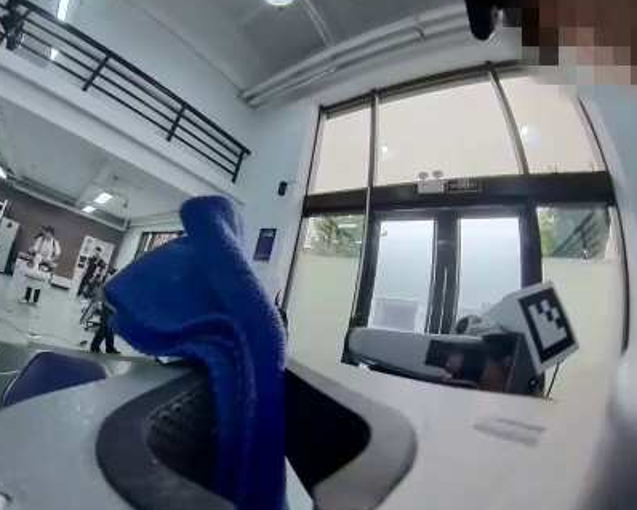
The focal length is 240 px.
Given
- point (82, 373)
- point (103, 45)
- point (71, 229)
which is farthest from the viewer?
point (71, 229)

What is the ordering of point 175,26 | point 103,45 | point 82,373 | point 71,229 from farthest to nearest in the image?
point 71,229 > point 175,26 > point 103,45 > point 82,373

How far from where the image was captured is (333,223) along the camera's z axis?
3275mm

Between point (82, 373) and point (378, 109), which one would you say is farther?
point (378, 109)

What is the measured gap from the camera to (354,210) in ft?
10.126

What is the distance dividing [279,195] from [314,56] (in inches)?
94.16

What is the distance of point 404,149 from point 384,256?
143.7cm

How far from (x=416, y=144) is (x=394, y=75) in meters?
1.245

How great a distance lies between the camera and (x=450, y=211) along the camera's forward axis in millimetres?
2519

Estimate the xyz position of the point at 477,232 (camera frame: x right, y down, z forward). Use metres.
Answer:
(1.622, -0.197, 2.362)

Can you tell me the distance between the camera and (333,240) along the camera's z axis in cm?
320.0

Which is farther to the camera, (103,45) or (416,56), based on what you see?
(416,56)

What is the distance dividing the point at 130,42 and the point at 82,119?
5.856 ft

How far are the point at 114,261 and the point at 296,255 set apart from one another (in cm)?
635.0

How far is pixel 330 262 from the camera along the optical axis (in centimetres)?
312.4

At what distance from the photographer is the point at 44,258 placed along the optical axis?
2.888m

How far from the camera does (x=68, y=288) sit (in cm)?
456.3

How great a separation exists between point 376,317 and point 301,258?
1278 mm

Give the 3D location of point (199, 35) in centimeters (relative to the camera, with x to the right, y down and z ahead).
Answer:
(-183.0, -381.5, 284.2)

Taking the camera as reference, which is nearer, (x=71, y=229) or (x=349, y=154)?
(x=349, y=154)

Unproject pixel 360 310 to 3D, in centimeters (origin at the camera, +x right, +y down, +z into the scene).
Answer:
(47.0, 61.0, 269.3)

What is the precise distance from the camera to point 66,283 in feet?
14.828

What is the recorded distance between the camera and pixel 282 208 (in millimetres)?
3291
